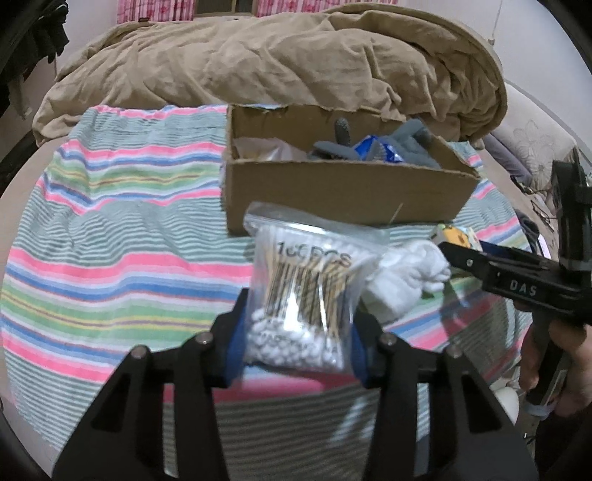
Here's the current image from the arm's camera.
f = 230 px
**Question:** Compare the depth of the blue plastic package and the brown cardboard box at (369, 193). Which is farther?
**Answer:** The blue plastic package

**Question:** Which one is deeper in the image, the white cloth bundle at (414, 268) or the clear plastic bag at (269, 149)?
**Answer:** The clear plastic bag

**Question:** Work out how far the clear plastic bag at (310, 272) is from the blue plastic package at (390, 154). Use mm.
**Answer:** 162 mm

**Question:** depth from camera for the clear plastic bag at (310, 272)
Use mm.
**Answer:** 108 mm

